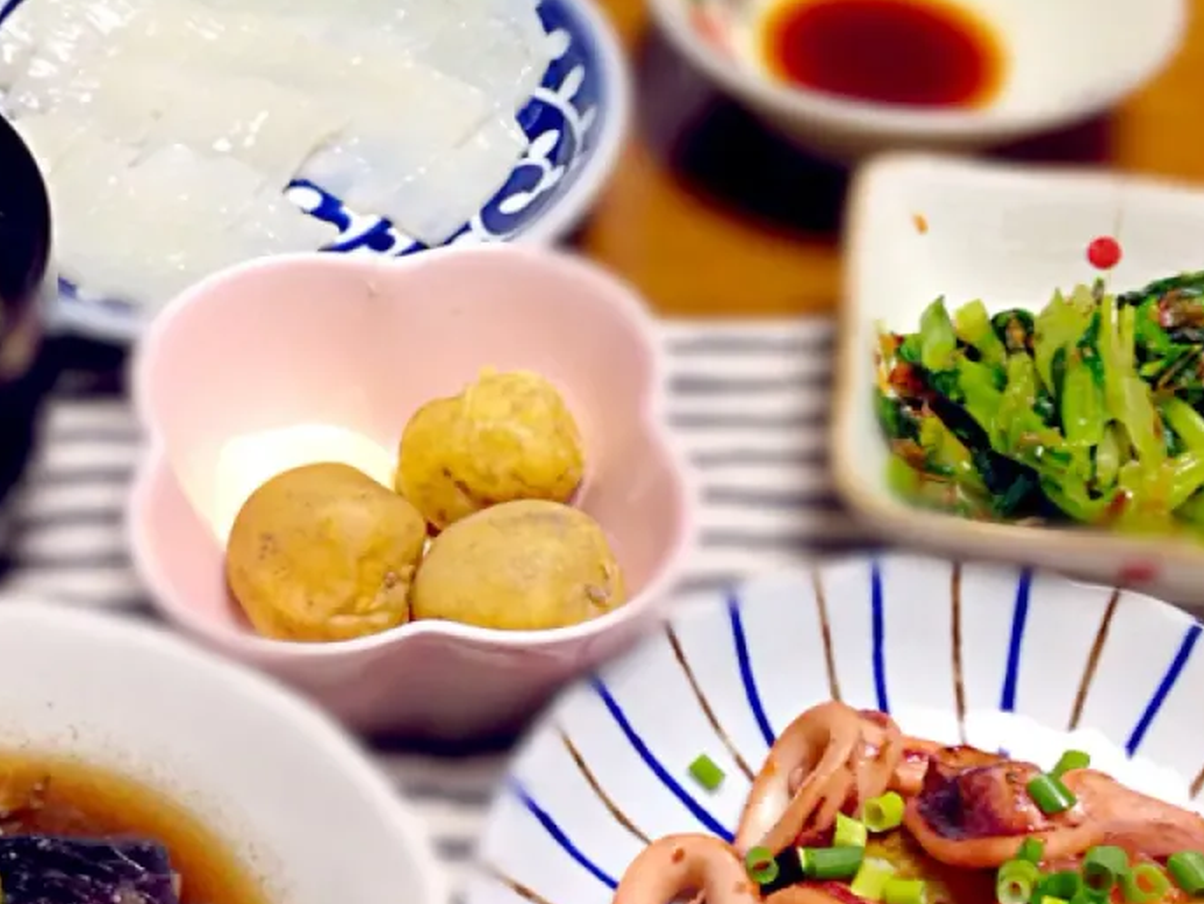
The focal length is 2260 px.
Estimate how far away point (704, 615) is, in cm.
49.3
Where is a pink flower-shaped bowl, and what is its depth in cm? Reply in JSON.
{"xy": [374, 394], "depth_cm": 45.9}
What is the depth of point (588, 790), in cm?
48.0
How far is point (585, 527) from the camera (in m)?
0.431
